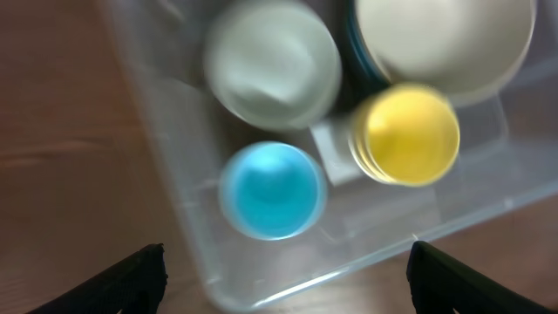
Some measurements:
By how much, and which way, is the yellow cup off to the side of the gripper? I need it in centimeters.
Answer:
right 12.0
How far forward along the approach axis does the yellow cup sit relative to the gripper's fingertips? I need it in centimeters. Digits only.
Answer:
18.6
